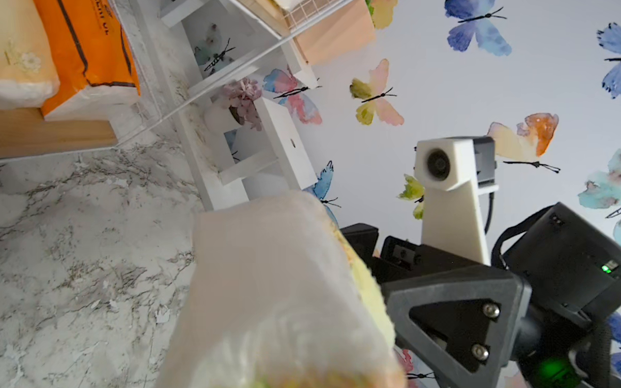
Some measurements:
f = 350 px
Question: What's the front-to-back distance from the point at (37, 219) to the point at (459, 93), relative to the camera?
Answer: ~35.4cm

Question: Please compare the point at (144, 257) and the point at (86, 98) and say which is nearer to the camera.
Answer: The point at (86, 98)

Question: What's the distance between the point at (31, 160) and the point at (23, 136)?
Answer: ~2.3cm

